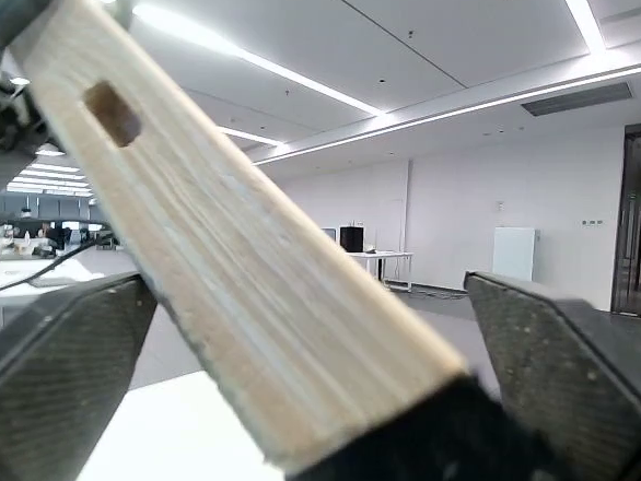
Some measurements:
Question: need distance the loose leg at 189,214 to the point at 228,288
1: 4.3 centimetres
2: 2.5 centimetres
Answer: 2

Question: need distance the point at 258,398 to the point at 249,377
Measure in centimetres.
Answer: 0.4 centimetres

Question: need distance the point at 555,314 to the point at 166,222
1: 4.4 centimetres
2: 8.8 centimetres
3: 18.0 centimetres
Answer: 2

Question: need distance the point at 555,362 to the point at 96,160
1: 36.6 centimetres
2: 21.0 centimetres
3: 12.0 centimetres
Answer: 3

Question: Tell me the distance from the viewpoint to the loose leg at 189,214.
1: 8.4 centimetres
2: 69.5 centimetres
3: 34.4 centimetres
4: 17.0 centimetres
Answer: 1

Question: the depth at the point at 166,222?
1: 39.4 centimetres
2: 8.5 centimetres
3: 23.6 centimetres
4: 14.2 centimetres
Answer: 2

